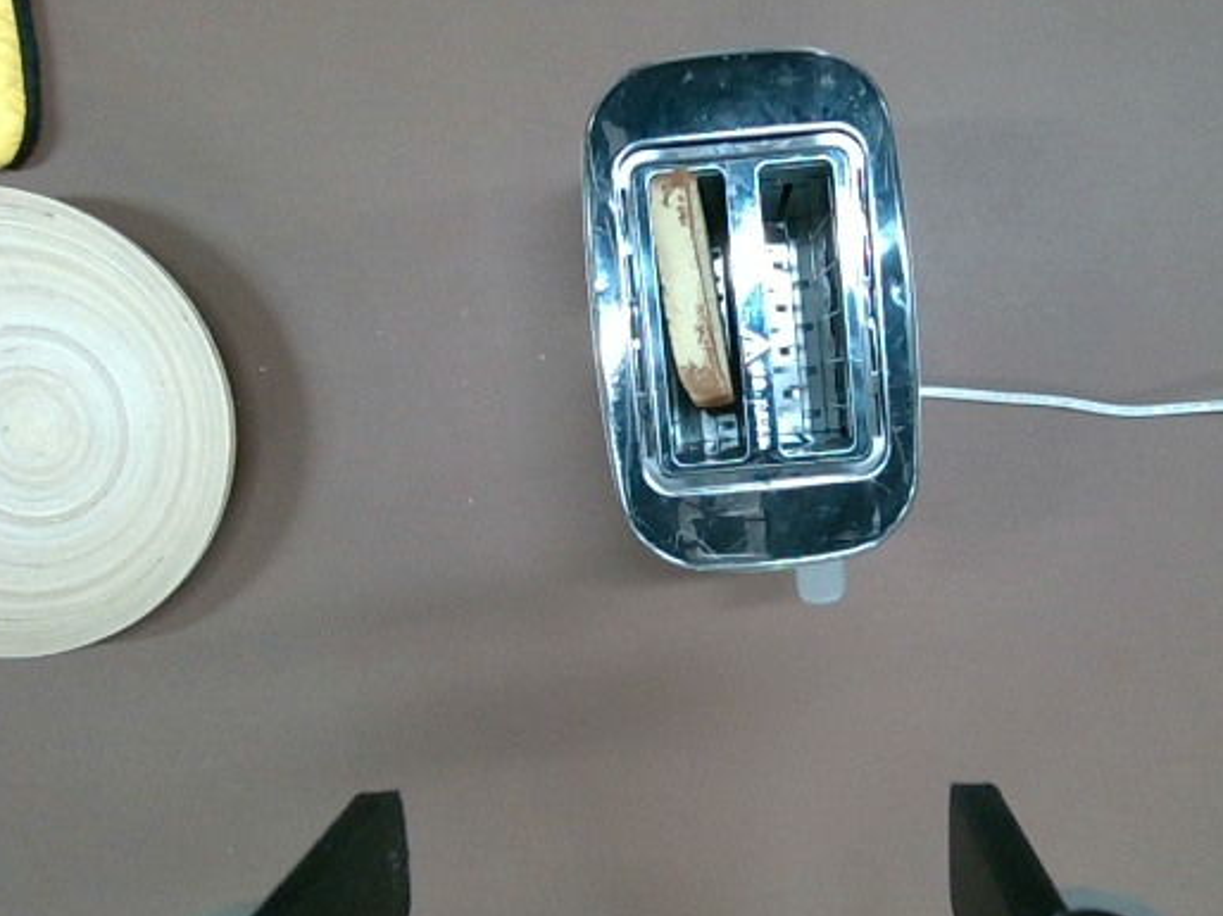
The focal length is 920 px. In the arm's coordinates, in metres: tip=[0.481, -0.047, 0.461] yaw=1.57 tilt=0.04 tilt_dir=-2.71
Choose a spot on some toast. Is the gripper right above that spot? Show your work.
Toast: pixel (693, 289)
Spot straight below the gripper: (723, 541)
Offset right in the image ≈ -0.009 m
Offset up in the image ≈ 0.117 m
Image right, in the arm's axes = (cos(yaw), sin(yaw)) = (cos(1.57), sin(1.57)) = (0.001, 1.000)
Image up, in the arm's axes = (-sin(yaw), cos(yaw)) = (-1.000, 0.001)
Move = offset right · image right + offset up · image up = -0.009 · (0.001, 1.000) + 0.117 · (-1.000, 0.001) = (-0.117, -0.009) m
Target = tip + move = (0.481, -0.047) + (-0.117, -0.009) = (0.364, -0.056) m
Distance to move = √((-0.117)² + (-0.009)²) = 0.117 m
Lined up (within 0.02 m)? 0.117 ≥ 0.02, so no
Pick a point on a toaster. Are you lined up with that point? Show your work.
Toaster: pixel (753, 310)
Spot straight below the gripper: (723, 541)
Offset right in the image ≈ 0.016 m
Offset up in the image ≈ 0.113 m
Image right, in the arm's axes = (cos(yaw), sin(yaw)) = (cos(1.57), sin(1.57)) = (0.001, 1.000)
Image up, in the arm's axes = (-sin(yaw), cos(yaw)) = (-1.000, 0.001)
Move = offset right · image right + offset up · image up = 0.016 · (0.001, 1.000) + 0.113 · (-1.000, 0.001) = (-0.113, 0.016) m
Target = tip + move = (0.481, -0.047) + (-0.113, 0.016) = (0.368, -0.031) m
Distance to move = √((-0.113)² + 0.016²) = 0.114 m
Lined up (within 0.02 m)? 0.114 ≥ 0.02, so no
